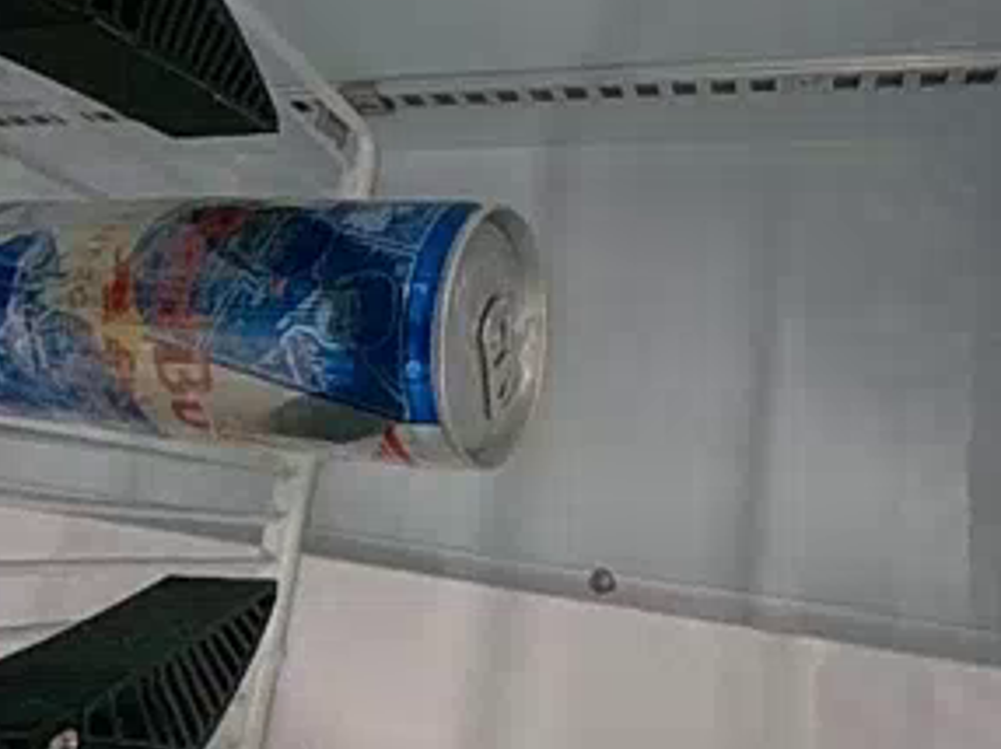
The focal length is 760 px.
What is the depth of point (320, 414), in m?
0.14
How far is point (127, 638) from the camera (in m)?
0.13
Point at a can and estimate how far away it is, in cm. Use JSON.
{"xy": [302, 327], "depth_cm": 13.2}
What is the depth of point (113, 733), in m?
0.11
